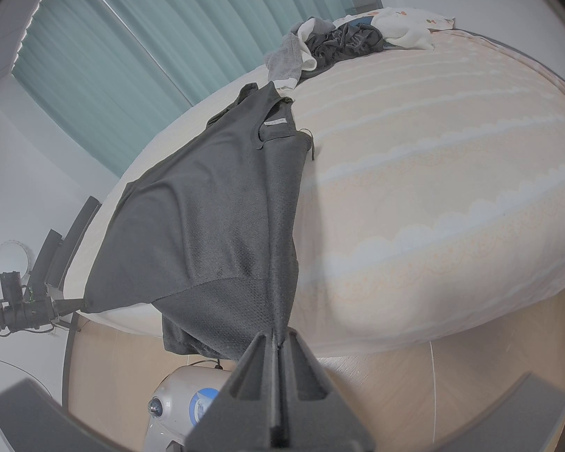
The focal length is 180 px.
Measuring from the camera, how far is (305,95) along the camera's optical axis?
0.29 m

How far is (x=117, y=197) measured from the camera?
2.086ft

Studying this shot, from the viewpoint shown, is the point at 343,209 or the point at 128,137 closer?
the point at 343,209

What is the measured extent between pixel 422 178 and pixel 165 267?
0.880 feet

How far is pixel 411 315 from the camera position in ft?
0.32

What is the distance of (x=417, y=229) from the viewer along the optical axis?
10.0cm

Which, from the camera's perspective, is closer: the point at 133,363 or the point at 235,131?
the point at 235,131

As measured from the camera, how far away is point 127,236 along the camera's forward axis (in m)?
0.29

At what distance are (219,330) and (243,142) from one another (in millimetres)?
247

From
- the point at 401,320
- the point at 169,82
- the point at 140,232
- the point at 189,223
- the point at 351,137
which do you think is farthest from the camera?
the point at 169,82

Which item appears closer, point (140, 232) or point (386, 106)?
point (386, 106)

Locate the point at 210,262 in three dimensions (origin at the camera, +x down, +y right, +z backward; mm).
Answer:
(34, -67, -159)

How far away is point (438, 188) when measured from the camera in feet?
0.35

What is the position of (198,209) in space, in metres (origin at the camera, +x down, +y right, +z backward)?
(-0.021, -0.104, -0.211)

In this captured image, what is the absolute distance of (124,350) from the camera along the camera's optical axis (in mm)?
713

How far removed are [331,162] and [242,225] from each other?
0.335 feet

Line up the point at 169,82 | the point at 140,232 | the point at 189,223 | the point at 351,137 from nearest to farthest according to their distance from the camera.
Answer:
the point at 351,137 → the point at 189,223 → the point at 140,232 → the point at 169,82

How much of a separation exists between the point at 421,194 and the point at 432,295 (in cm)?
6.8

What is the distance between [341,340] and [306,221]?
0.10 meters

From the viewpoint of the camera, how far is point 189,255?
176 millimetres

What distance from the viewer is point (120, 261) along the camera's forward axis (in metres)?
0.25

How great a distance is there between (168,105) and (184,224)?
1.94 metres

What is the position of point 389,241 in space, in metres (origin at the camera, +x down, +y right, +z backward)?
(0.009, 0.068, -0.106)
